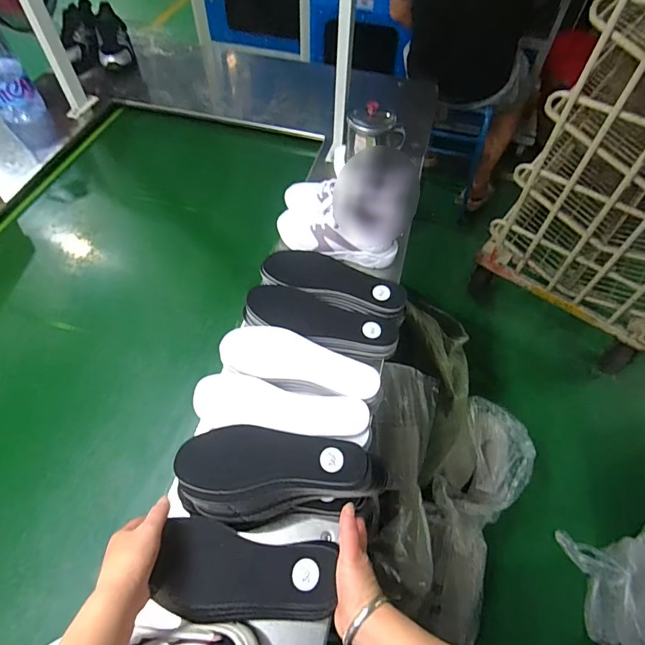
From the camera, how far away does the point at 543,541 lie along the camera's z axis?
1237 mm

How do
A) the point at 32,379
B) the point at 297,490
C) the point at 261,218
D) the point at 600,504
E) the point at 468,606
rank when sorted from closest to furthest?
the point at 297,490
the point at 32,379
the point at 261,218
the point at 468,606
the point at 600,504

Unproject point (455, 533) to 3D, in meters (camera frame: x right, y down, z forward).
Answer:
(0.338, 0.536, 1.061)

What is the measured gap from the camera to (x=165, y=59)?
109.8cm

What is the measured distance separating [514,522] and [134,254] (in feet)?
4.190

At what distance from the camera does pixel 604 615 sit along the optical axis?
1.048 metres

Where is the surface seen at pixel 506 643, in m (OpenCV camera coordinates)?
(0.475, 0.827, 1.079)

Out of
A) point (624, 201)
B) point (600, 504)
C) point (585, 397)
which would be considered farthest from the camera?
point (585, 397)

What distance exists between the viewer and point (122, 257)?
799 mm

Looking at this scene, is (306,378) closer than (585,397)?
Yes

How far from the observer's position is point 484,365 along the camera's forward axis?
5.364ft

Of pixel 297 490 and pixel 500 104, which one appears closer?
pixel 297 490

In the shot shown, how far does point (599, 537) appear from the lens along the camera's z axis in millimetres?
1322

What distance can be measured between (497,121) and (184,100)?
1290mm

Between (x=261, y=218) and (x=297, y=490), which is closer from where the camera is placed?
(x=297, y=490)

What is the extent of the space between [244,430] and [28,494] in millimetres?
321

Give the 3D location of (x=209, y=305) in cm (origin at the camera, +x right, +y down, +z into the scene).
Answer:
(-20.5, -3.0, 76.2)

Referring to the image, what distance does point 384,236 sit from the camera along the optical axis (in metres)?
0.740

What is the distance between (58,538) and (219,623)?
259 millimetres

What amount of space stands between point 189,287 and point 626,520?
1.442 metres

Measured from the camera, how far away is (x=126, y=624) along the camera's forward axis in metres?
0.357

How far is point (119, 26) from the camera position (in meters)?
1.140

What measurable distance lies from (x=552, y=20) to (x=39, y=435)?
224.4 centimetres
